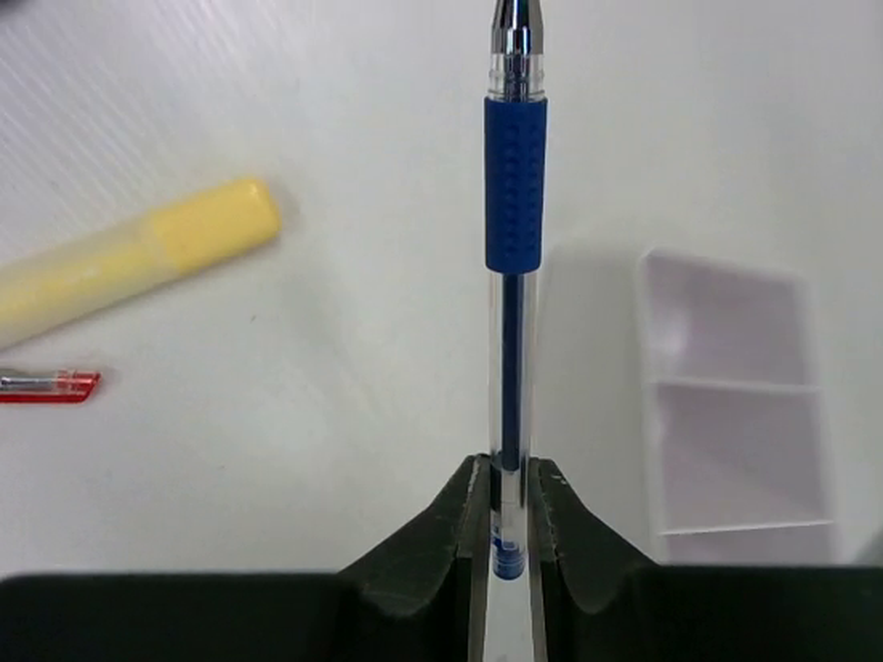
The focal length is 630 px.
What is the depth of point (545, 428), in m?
0.323
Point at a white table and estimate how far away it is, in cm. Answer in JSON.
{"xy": [322, 483], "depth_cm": 28.2}
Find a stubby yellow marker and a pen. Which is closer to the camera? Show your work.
Stubby yellow marker: at (153, 247), depth ≈ 22.0 cm
Pen: at (513, 193), depth ≈ 10.1 cm
Compare the depths: 10.1 < 22.0
Answer: pen
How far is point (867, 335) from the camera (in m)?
0.423
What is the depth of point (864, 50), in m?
0.361
